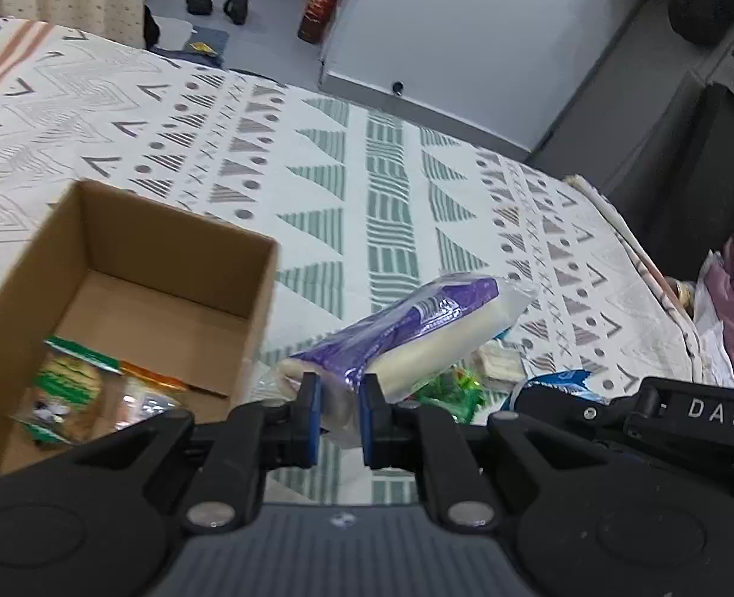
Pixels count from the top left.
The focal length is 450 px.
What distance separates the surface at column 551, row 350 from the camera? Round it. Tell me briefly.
The depth is 48 cm.
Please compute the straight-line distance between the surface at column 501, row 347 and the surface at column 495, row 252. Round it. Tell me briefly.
Estimated: 16 cm.
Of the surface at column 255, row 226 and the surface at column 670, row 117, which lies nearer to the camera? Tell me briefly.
The surface at column 255, row 226.
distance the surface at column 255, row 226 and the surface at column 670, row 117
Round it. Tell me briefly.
78 cm or so.
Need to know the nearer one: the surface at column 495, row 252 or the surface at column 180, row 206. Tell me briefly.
The surface at column 180, row 206 is closer to the camera.
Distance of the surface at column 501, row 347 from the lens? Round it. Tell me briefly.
42 cm.
